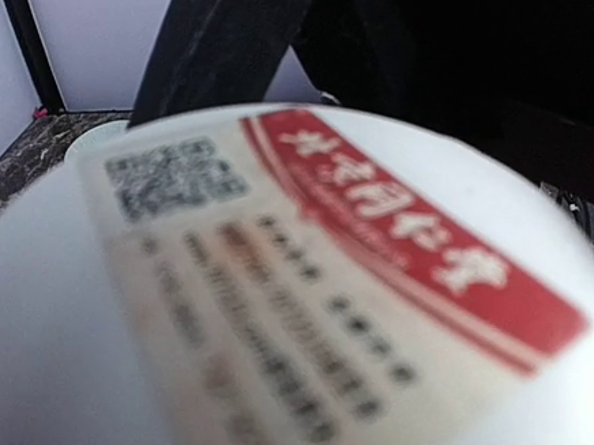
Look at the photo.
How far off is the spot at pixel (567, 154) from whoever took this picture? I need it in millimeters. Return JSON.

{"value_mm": 73}

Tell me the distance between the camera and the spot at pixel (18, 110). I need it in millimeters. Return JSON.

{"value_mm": 730}

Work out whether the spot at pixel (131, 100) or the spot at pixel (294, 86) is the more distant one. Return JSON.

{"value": "spot at pixel (131, 100)"}

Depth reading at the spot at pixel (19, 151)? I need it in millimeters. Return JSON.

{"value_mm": 667}

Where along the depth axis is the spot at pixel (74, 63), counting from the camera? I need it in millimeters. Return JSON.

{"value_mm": 759}

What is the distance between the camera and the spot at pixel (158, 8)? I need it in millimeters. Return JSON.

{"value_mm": 662}

